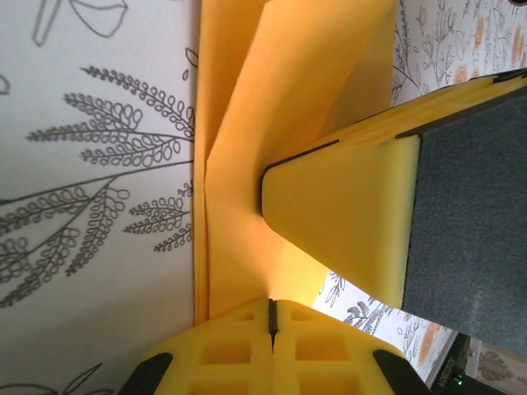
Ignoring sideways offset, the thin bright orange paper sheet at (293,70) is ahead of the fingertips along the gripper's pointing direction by 2 cm.
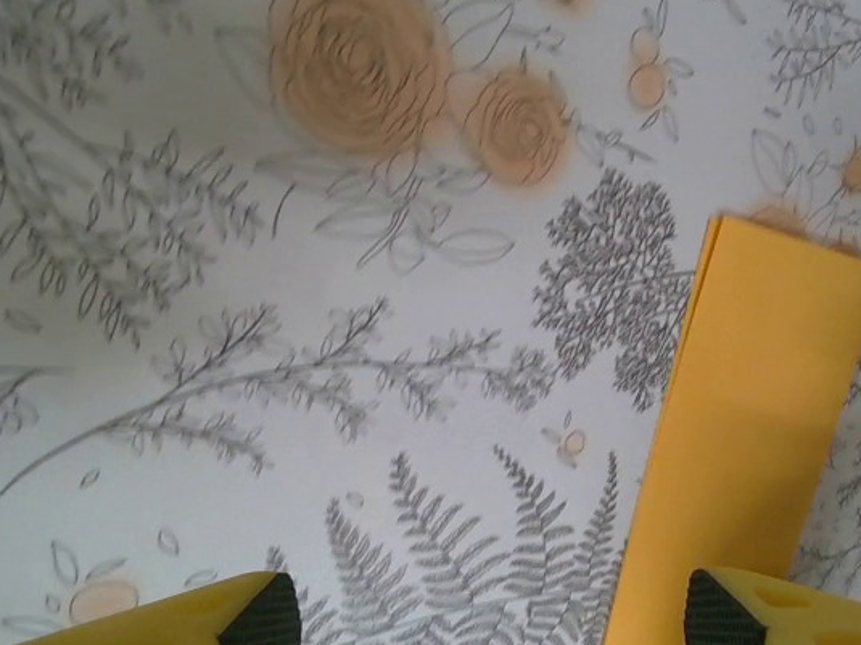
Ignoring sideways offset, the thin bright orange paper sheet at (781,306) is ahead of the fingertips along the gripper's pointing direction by 14 cm.
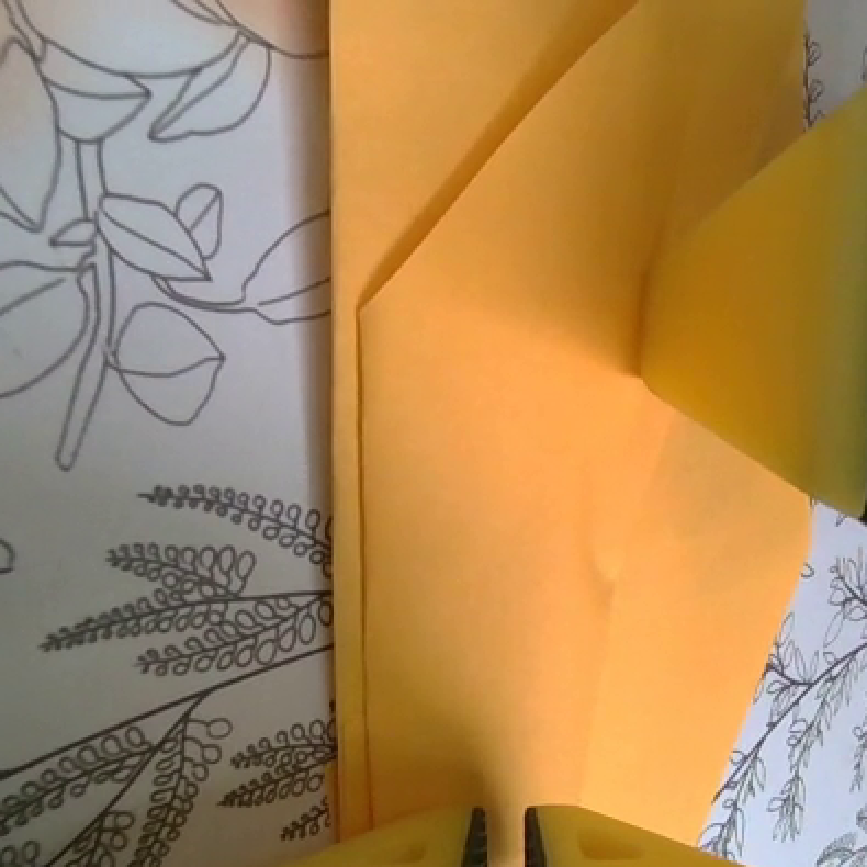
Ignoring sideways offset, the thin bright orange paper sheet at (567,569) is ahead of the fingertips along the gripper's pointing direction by 2 cm.
